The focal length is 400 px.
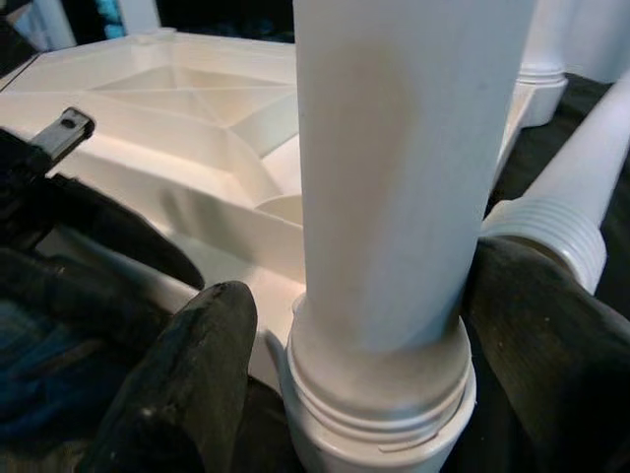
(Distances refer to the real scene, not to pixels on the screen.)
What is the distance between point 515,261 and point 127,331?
0.409ft

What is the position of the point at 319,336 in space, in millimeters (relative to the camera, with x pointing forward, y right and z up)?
(90, 0, -24)

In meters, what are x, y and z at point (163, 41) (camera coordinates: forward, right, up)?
(0.521, -0.204, 0.251)

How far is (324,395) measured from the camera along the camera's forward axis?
91 mm

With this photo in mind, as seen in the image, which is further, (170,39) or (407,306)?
(170,39)

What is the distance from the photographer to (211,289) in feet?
0.29

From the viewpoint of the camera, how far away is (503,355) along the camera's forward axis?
0.241 feet

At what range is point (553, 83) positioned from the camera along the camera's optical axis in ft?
1.11

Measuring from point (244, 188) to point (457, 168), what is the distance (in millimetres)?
220

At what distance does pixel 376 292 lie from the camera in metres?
0.08

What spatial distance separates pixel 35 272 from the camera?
128 mm

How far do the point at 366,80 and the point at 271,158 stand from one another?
0.27m

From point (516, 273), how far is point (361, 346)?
0.03 meters

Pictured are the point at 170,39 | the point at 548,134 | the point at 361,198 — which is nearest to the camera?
the point at 361,198

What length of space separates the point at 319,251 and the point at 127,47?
0.54 meters

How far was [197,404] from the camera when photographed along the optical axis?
0.06 metres

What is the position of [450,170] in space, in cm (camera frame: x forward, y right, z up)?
(6.6, 2.2, 1.0)

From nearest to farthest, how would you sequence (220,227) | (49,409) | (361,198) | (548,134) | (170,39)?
(361,198) < (49,409) < (220,227) < (548,134) < (170,39)

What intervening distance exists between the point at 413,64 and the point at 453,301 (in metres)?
0.05

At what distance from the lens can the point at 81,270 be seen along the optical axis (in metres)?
0.14

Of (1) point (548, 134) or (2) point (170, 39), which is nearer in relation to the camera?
(1) point (548, 134)

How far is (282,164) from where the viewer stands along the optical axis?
1.036 feet
